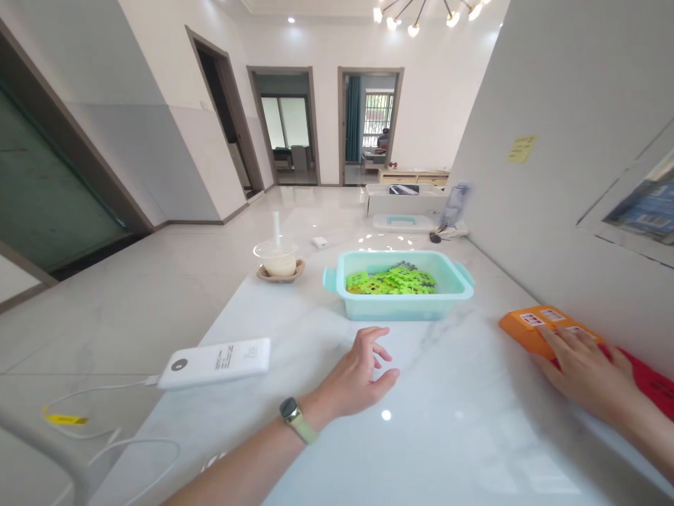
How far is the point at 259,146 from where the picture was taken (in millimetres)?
3435

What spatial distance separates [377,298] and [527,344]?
0.29 m

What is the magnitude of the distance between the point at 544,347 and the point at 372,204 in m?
0.89

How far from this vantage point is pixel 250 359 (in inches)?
13.95

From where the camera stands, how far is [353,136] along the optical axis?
616.5 centimetres

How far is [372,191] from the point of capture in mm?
1116

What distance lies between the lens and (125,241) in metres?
2.89

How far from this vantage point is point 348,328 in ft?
1.41

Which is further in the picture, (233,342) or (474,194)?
(474,194)

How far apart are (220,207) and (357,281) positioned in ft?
8.62

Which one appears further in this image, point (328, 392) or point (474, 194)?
point (474, 194)

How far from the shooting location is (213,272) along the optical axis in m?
1.94

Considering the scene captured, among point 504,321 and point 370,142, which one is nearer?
point 504,321

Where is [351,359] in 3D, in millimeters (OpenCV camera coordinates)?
(22, 201, 311)

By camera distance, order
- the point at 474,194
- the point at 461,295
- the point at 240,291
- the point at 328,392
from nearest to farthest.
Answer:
the point at 328,392 → the point at 461,295 → the point at 240,291 → the point at 474,194

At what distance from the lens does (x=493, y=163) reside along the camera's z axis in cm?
67.4

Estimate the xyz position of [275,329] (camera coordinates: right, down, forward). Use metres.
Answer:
(-0.119, 0.195, 0.430)

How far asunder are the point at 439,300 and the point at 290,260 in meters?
0.34

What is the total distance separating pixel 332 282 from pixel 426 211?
0.79 meters

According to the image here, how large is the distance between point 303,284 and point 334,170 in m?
3.94

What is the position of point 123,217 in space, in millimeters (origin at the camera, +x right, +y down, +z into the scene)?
(-2348, -512, 2533)

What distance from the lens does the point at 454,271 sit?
1.363ft

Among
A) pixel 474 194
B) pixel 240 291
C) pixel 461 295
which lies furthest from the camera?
pixel 474 194
